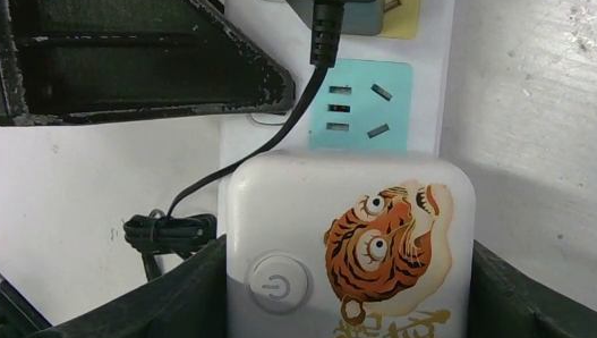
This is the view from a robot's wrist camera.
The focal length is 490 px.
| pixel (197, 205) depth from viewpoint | 28 cm |
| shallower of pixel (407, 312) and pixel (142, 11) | Pixel (407, 312) |
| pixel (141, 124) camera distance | 31 cm |
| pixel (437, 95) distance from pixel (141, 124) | 20 cm |
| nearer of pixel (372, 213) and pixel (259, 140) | Pixel (372, 213) |
